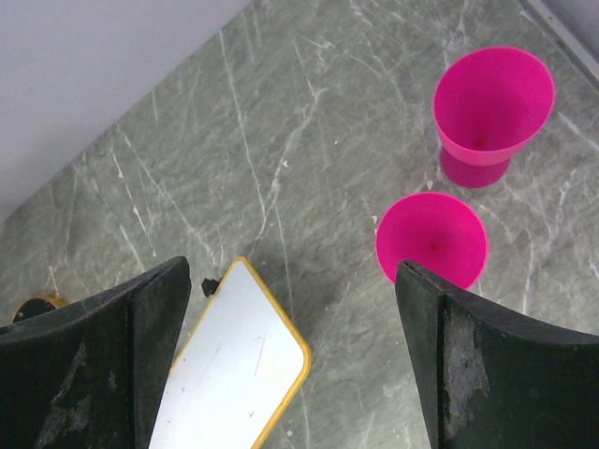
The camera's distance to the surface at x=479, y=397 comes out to 8.2 centimeters.
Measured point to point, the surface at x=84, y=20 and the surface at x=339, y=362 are 53.8 centimeters apart.
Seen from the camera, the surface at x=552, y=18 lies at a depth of 41.3 centimeters.
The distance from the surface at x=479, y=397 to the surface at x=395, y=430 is 41.0 centimeters.
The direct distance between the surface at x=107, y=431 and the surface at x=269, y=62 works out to 53.1 centimeters.
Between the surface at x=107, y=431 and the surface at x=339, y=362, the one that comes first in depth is the surface at x=107, y=431.
